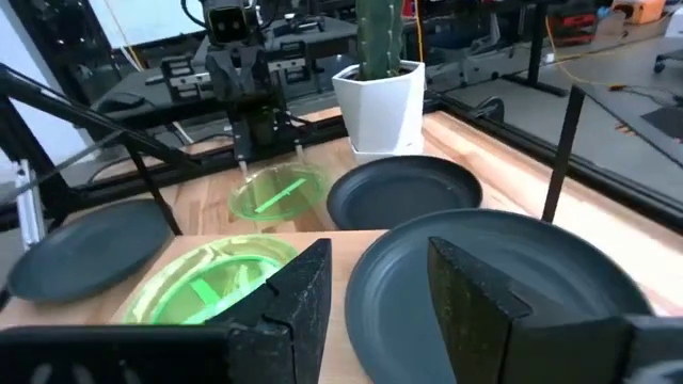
Q: Please indicate whether the black plate at (399, 188) is to the right or left of the gripper jaws in the image.
A: right
Q: If only the translucent green plate at (205, 282) can move, must it move right to line up with the gripper? Yes or no?
A: yes
Q: Is the gripper's fingertip position short of the translucent green plate at (205, 282) after moving 230 mm forward? Yes or no?
A: no
Q: Would a 200 mm advance of the gripper leave its fingertips short of the spot where they're even with the black plate at (399, 188)? Yes or no?
A: yes
